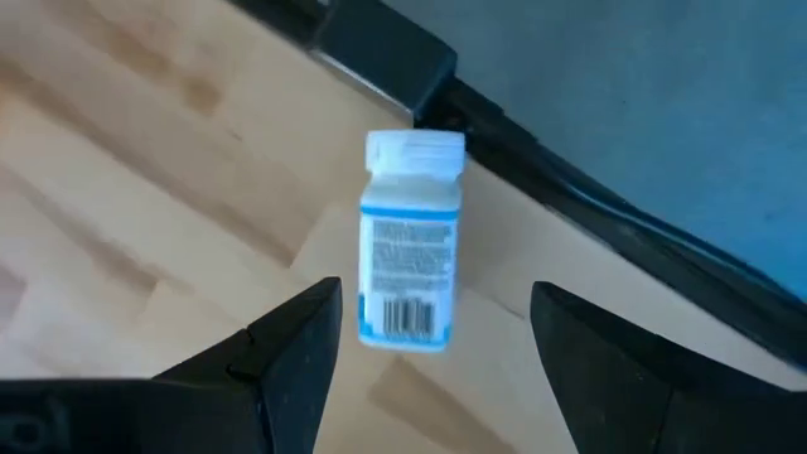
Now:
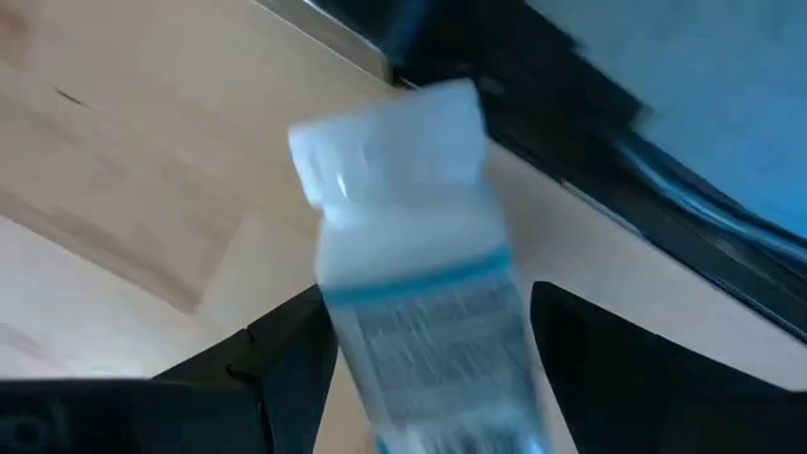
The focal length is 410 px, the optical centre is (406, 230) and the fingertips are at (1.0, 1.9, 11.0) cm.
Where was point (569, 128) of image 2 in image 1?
[525, 159]
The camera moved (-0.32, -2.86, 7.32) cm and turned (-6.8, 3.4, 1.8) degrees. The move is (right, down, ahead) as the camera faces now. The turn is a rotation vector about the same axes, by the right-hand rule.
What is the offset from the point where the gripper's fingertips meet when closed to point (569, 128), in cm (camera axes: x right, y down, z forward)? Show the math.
Match in image 1: (525, 159)
Lens distortion: small
Without the rotation = (525, 159) rotated by (6.8, -3.4, -1.8) degrees = (499, 106)
Parallax in x = 499 - 569 = -70 px
Pixels from centre = 499 - 406 = 93 px
Depth = (focal length * move right - pixels from centre * move ahead) / parallax = (410 * (-0.32) - 93 * 7.32) / (-70) = (-131.2 - 680.76) / (-70) = -811.96 / (-70) = 11.6 cm
Right of the camera = (x - centre x) * depth / focal length = (569 - 406) * 11.6 / 410 = 4.6 cm
Down from the camera = (y - centre y) * depth / focal length = (128 - 230) * 11.6 / 410 = -2.9 cm
From the fingertips = (right, down, depth) - fingertips = (4.6, -2.9, 11.6) - (1.0, 1.9, 11.0) = (3.6, -4.8, 0.6) cm
Between the fingers? no
